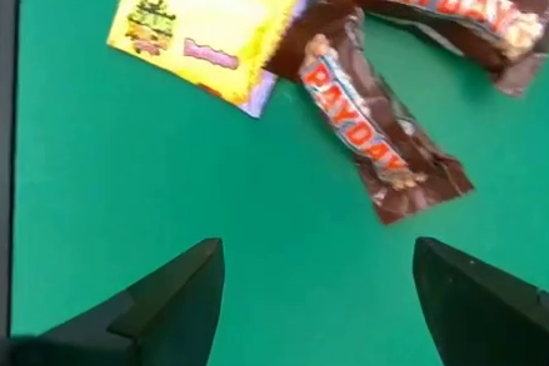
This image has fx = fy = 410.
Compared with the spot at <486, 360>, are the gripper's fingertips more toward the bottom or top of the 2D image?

top

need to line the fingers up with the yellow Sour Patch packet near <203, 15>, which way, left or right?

left

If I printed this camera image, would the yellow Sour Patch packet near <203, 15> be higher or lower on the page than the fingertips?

higher

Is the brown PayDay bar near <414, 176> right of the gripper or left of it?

right

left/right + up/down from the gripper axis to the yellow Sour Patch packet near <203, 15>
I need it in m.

left 0.045 m and up 0.064 m

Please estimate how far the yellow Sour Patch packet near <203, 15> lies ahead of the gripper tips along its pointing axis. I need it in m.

about 0.090 m

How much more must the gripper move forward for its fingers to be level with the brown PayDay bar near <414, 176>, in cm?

about 6.8 cm

